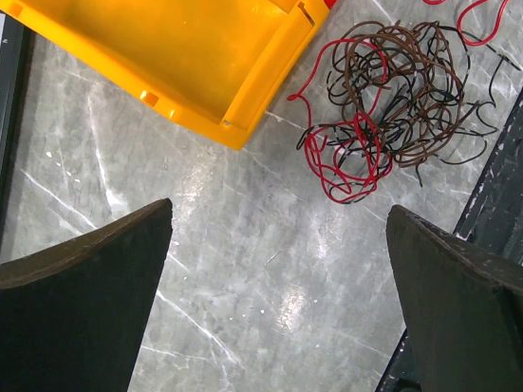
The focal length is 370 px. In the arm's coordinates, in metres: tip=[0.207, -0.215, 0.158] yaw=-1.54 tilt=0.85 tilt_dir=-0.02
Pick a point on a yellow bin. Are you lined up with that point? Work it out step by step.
Yellow bin: at (197, 24)
Going straight down, the gripper lands at: (277, 182)
Error right in the image ≈ -0.062 m
Error up in the image ≈ 0.122 m
Image right, in the arm's axes = (cos(yaw), sin(yaw)) = (cos(-1.54), sin(-1.54)) = (0.031, -1.000)
Image up, in the arm's axes = (-sin(yaw), cos(yaw)) = (1.000, 0.031)
Move = error right × image right + error up × image up = -0.062 × (0.031, -1.000) + 0.122 × (1.000, 0.031) = (0.120, 0.066) m
New position = tip + move = (0.207, -0.215) + (0.120, 0.066) = (0.327, -0.149) m
Length of the move = √(0.120² + 0.066²) = 0.137 m
Lined up (within 0.02 m)? 0.137 ≥ 0.02, so no
